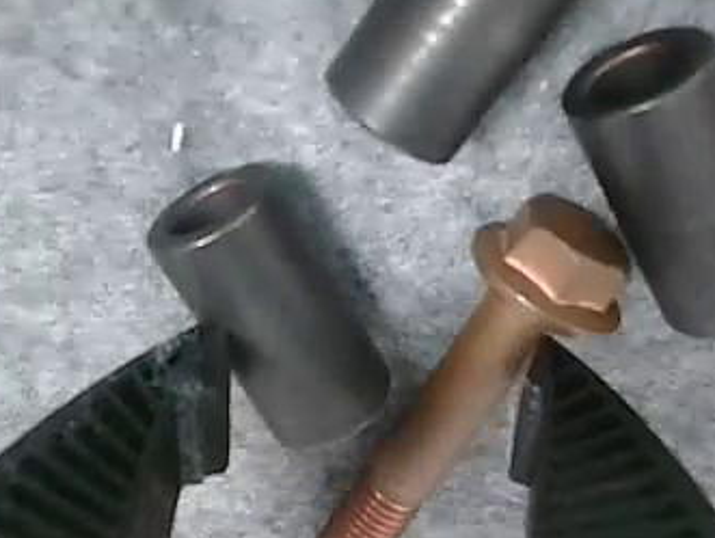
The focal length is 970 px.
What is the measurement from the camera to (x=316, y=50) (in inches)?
4.56

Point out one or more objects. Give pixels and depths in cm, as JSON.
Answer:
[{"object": "sleeve", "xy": [271, 305], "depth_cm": 11.7}]

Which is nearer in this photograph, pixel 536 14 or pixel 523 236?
pixel 536 14

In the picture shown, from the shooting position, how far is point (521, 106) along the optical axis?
0.394 feet

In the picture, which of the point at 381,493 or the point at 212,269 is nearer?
the point at 212,269

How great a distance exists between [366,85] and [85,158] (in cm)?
4.1

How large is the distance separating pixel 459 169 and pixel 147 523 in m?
0.057

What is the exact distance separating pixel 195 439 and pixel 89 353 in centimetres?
2.9

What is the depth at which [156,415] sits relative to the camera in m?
0.112

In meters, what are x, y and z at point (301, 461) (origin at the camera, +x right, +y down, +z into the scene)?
(-0.008, 0.029, 0.148)

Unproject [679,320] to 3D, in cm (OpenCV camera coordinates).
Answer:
(3.9, 0.6, 12.1)

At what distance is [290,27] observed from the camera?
0.114 meters

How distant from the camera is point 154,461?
0.352ft

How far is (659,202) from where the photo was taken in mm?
110

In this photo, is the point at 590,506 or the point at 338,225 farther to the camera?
the point at 338,225

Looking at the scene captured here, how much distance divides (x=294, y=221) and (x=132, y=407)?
0.098 ft

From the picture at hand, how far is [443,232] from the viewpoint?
5.07 inches

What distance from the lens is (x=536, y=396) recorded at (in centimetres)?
11.6
